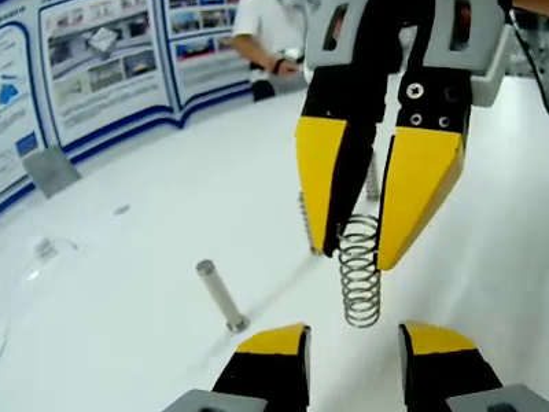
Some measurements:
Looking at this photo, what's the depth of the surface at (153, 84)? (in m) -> Depth: 2.010 m.
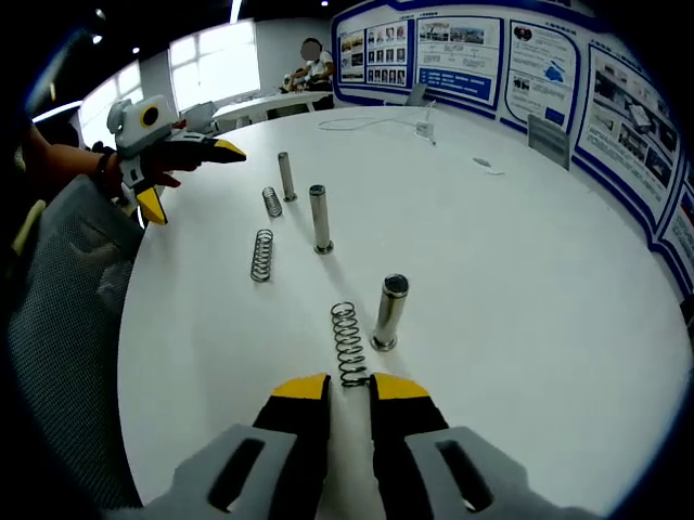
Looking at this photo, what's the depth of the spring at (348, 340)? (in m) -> Depth: 0.139 m.
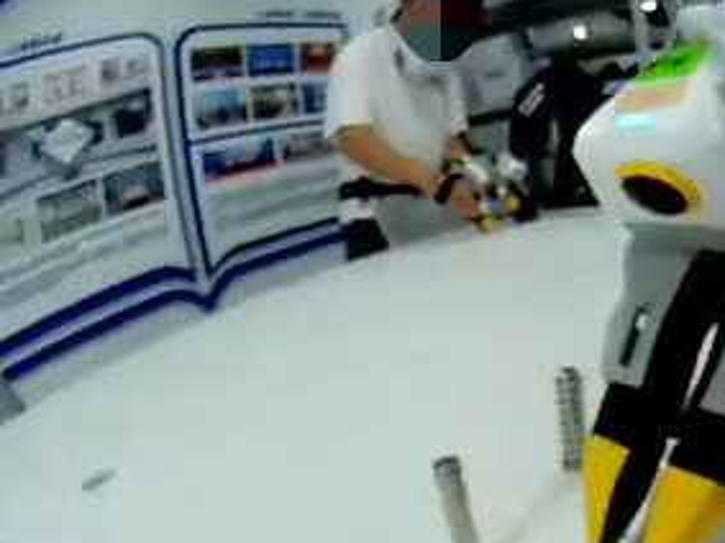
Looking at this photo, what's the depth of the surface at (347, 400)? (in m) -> Depth: 0.457 m.
